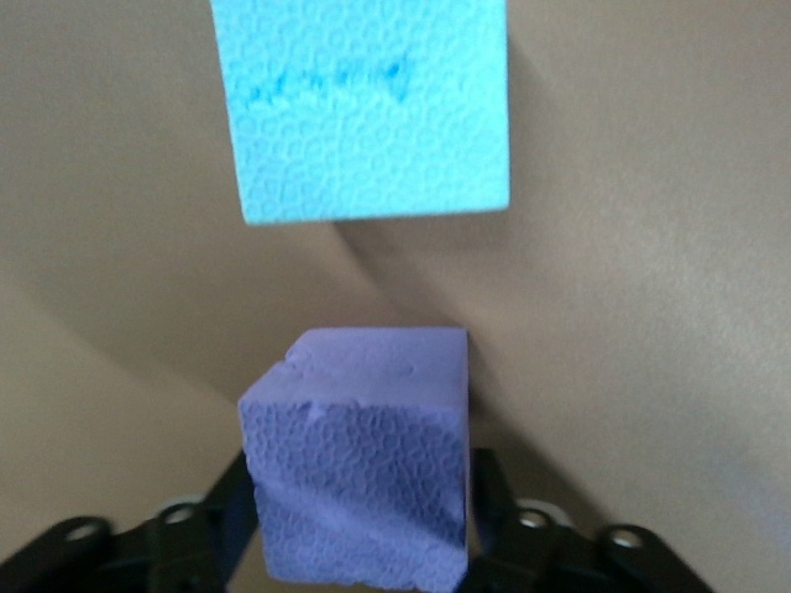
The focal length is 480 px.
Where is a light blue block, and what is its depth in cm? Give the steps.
Location: (368, 104)
Edges: (229, 112), (507, 106)
Size in pixels = sqrt((507 - 229)^2 + (112 - 106)^2) = 278 px
Actual size ≈ 5.8 cm
Depth = focal length * actual size / size in pixels = 480 * 5.8 / 278 = 10.0 cm
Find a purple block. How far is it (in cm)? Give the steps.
Location: (355, 423)
Edges: (247, 460), (467, 460)
Size in pixels = 467 - 247 = 220 px
Actual size ≈ 5.7 cm
Depth = focal length * actual size / size in pixels = 480 * 5.7 / 220 = 12.4 cm
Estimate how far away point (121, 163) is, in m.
0.172
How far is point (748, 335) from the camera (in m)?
0.159
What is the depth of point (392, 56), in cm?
9.4
